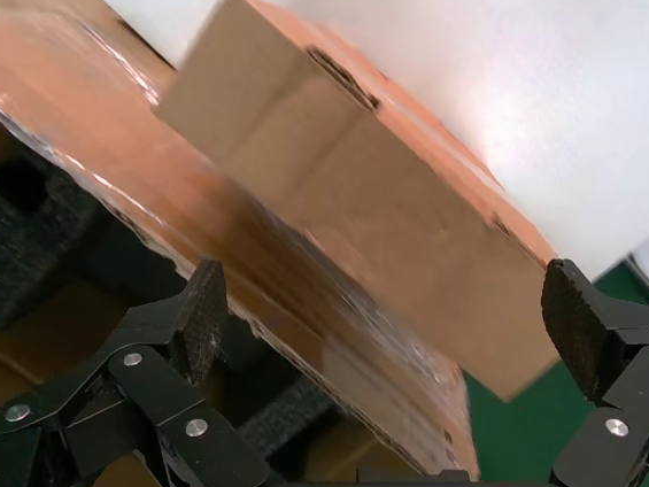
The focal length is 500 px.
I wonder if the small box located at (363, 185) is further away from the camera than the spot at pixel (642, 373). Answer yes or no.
Yes
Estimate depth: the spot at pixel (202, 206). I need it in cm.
That's 30.4 cm.
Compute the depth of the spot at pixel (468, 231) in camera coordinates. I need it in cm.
18.1 cm from the camera.
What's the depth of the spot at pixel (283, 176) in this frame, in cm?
Depth: 18.1 cm.
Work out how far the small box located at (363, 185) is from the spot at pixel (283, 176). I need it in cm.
About 2.9 cm apart.
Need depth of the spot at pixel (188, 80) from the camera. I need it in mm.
Roughly 173 mm from the viewpoint.
